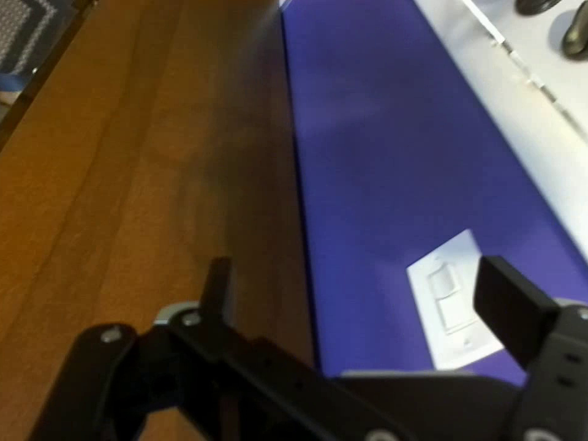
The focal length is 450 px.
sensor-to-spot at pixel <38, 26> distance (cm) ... 134
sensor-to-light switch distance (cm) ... 43
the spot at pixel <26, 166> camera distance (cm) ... 44
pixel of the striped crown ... No striped crown in view.
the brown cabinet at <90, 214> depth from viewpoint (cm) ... 45
